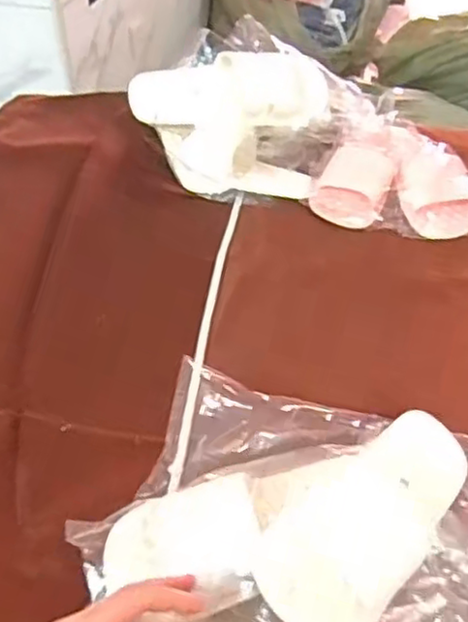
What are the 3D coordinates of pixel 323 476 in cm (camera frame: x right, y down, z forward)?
(7.3, 13.5, 54.0)

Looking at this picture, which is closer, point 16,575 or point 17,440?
point 16,575

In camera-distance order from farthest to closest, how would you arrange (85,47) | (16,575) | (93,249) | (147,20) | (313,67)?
(147,20) > (85,47) > (313,67) > (93,249) > (16,575)

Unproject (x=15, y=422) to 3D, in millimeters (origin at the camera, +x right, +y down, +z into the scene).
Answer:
(-211, 108, 649)

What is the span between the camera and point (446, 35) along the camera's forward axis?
6.341 feet

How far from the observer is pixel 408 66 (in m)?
1.999

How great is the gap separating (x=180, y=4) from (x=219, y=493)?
2092 mm

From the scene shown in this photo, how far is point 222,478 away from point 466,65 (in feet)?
5.731

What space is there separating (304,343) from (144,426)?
0.208 meters

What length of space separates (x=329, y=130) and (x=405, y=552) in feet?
2.104

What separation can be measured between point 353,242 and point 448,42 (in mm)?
1354

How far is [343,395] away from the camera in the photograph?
28.42 inches

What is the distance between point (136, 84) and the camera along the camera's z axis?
0.959 m

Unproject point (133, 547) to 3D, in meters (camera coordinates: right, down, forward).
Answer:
(-0.079, 0.185, 0.521)

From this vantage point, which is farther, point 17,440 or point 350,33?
point 350,33

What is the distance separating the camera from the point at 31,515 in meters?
0.580

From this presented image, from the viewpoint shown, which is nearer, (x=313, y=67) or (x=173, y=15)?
(x=313, y=67)

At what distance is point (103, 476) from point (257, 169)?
511 mm

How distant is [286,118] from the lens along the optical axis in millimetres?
956

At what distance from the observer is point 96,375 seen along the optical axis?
70.1cm

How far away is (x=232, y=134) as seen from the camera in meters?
0.946

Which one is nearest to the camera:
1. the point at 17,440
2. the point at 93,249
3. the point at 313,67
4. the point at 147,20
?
the point at 17,440

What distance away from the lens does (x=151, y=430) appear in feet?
2.188
